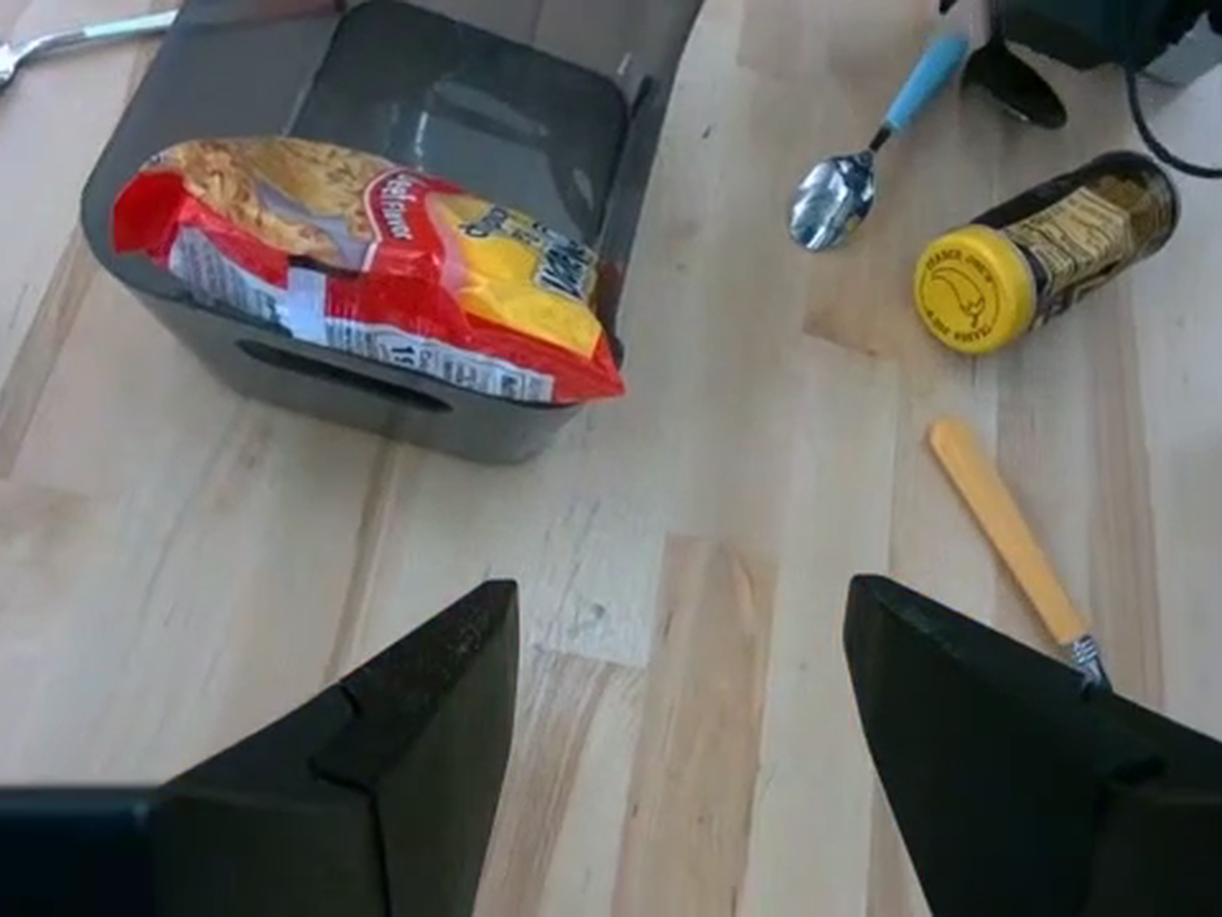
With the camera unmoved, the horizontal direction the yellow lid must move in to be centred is left.
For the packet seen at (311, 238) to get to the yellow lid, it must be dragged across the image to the right.
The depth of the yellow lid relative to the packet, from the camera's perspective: farther.
